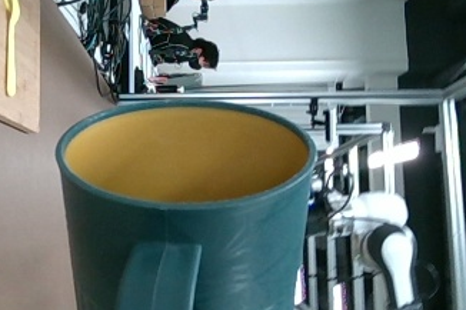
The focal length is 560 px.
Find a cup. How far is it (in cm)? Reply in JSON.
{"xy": [142, 173], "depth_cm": 20.1}
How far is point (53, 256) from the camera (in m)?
1.070
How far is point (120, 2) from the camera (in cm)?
168.1
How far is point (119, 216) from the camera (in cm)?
14.3
